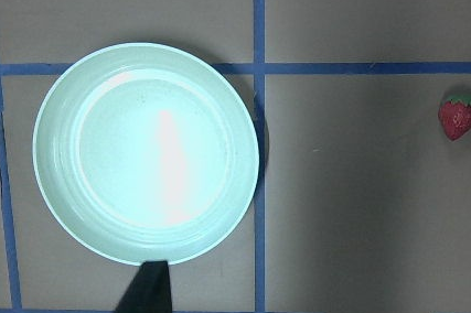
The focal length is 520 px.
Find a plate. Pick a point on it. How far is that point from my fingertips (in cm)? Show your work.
Where the fingertips would meet: pixel (324, 275), depth ≈ 15.9 cm
Plate: pixel (147, 147), depth ≈ 46.6 cm
Ahead = object depth - fingertip depth = 46.6 - 15.9 = 30.7 cm
Right of the fingertips ≈ -13.7 cm
Down from the fingertips ≈ -4.1 cm
Distance = sqrt(ahead^2 + right^2 + down^2) = sqrt(30.7^2 + (-13.7)^2 + (-4.1)^2) = 33.9 cm
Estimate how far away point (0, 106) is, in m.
0.468
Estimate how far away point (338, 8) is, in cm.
44.4
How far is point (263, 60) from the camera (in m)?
0.454
